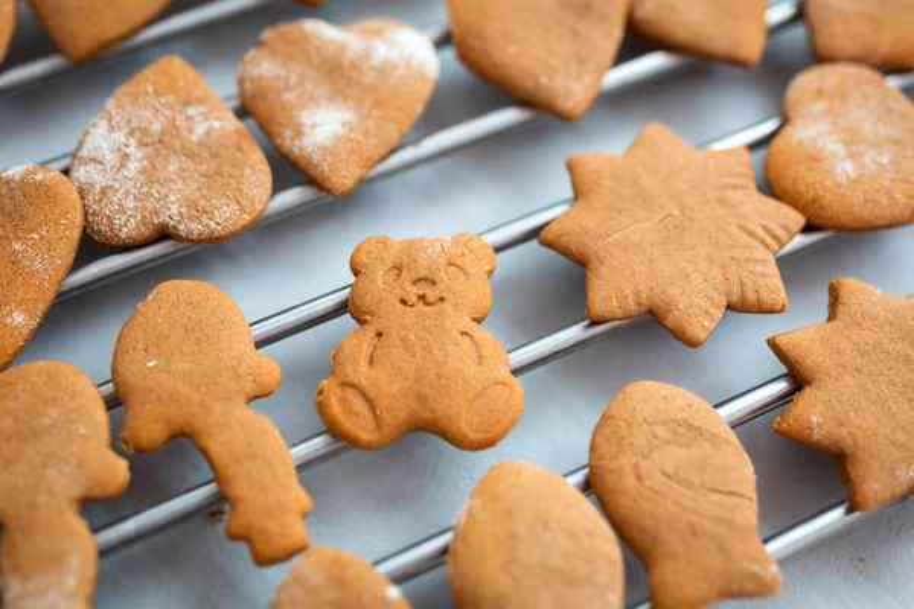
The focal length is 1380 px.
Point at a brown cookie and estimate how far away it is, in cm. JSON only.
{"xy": [212, 410], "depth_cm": 33.0}
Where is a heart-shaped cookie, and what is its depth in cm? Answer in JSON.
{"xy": [169, 163], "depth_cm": 36.6}
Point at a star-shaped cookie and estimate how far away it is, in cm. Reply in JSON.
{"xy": [674, 233], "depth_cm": 36.5}
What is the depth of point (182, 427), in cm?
33.0
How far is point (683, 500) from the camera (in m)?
0.325
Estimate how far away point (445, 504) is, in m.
0.350
